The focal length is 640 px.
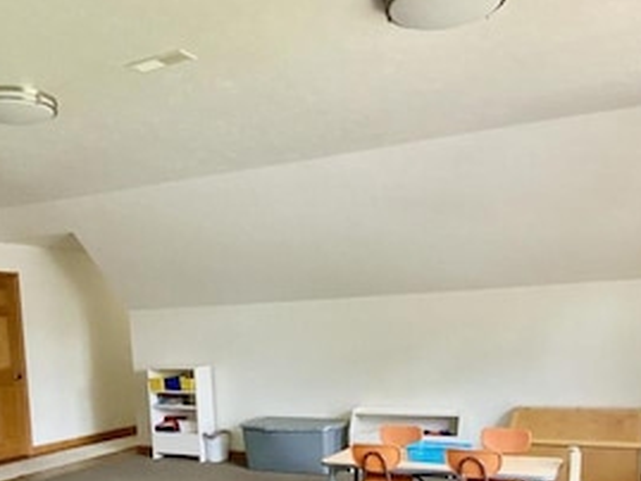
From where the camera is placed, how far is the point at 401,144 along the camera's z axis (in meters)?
4.88

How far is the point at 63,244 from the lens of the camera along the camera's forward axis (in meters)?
8.21

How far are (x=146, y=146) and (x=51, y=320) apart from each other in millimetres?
4128

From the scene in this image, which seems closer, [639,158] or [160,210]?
[639,158]

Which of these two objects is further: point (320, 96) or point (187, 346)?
point (187, 346)

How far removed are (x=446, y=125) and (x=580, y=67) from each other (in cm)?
109

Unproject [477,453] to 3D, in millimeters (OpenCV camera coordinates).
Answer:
(1043, 1416, 3997)

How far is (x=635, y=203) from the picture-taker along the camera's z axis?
15.8 feet

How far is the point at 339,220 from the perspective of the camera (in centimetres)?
571

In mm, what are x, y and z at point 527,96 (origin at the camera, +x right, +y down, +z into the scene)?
(1243, -814, 3949)

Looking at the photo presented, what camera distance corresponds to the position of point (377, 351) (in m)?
6.49

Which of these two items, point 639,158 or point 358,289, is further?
point 358,289

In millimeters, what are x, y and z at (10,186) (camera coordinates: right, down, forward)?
(-2663, -390, 6003)

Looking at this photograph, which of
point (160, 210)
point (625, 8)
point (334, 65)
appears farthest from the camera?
point (160, 210)

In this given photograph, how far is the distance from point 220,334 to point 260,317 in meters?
0.57

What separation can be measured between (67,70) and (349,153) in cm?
217

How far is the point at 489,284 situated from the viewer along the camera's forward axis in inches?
234

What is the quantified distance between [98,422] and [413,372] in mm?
4537

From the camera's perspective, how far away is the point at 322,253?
613 centimetres

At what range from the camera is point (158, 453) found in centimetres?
722

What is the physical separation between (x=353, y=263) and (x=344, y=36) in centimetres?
321

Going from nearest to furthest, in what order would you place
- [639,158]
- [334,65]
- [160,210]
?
[334,65] < [639,158] < [160,210]

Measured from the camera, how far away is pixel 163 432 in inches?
285
